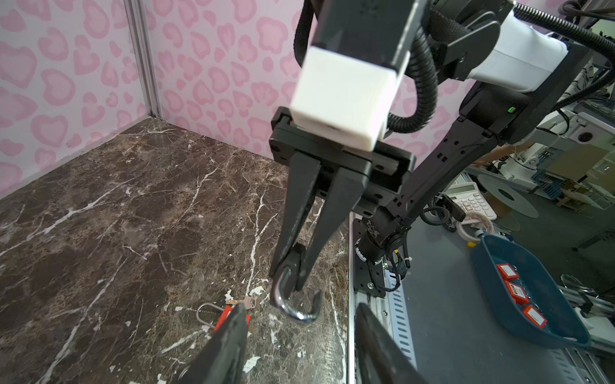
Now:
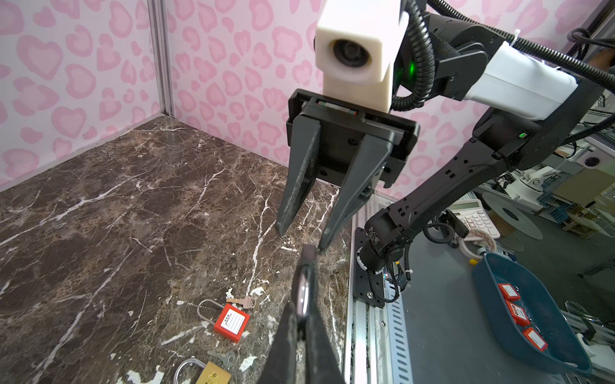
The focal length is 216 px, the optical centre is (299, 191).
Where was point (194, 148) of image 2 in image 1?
[184, 150]
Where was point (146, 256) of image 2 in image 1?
[140, 264]
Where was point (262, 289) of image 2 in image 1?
[262, 288]
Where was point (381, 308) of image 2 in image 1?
[382, 298]
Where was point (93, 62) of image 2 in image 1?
[70, 66]
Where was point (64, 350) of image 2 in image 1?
[61, 366]
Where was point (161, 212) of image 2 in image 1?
[154, 217]
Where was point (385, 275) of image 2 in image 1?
[385, 264]
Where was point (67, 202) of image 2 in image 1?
[55, 214]
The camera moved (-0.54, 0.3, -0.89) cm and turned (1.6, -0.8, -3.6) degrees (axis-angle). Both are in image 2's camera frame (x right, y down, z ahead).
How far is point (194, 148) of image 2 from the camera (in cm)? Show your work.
Match in image 1: (184, 150)
Lens distortion: small
With the camera's turn undone = (184, 150) rotated by (-1.6, 0.8, 3.6) degrees = (191, 150)
Parallax in x = 191 - 194 = -3 px, too small to triangulate
Depth ~ 66.0 cm
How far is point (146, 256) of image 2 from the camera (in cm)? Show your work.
Match in image 1: (140, 264)
Lens distortion: small
With the camera's turn undone = (140, 264) rotated by (-1.6, 0.8, 3.6) degrees = (139, 260)
Parallax in x = 139 - 146 = -7 px, too small to triangulate
Depth ~ 40.4 cm
